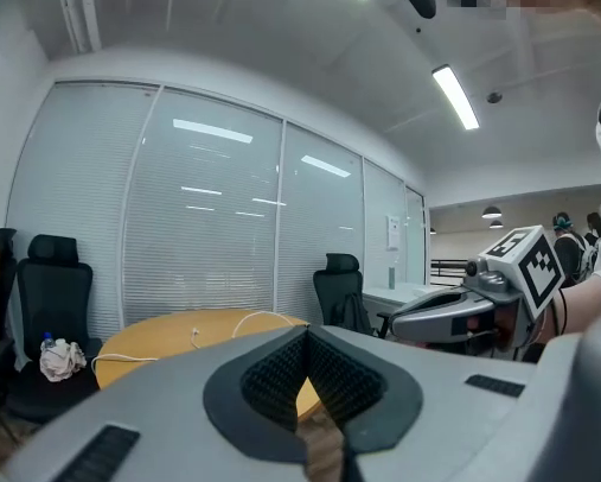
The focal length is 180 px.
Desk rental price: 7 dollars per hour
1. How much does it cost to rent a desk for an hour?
It costs 7 dollars per hour.
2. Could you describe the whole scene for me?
The camera looks over a grey gripper with dark jaws toward a light wooden table with white cables on it, with black office chairs nearby. Behind the table is a row of glass partitions with blinds, under a white ceiling with bright strip lights. On the right, another gripper-like device carries a cube with black-and-white markers, and people are partly visible in the background.
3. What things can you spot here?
Gripper, wooden table, black chairs, glass partitions, ceiling lights, white cables, black-and-white marker cube, people
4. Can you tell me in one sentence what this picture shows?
A wide-angle view past a dark-tipped gripper shows an office space with a rounded wooden table, black chairs and glass partitions.
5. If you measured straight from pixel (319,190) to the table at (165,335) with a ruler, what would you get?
roughly 5.1 feet
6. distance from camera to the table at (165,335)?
roughly 2.1 feet
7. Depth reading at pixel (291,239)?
roughly 4.8 feet
